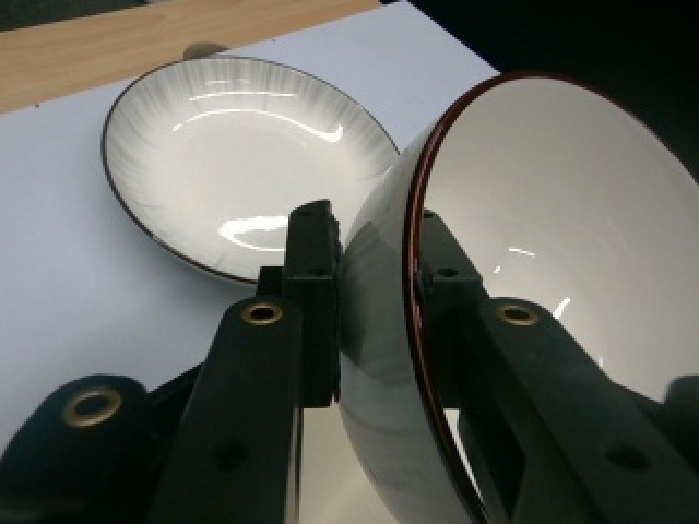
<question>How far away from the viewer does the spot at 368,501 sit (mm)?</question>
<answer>Roughly 219 millimetres.</answer>
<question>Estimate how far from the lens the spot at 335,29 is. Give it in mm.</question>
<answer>Roughly 438 millimetres.</answer>
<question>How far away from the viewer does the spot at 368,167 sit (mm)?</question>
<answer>Roughly 321 millimetres.</answer>
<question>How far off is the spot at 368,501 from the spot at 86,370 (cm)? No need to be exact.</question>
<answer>Roughly 14 centimetres.</answer>
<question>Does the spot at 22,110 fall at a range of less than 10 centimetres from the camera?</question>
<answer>No.</answer>
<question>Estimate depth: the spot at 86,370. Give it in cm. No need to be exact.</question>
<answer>Roughly 21 centimetres.</answer>
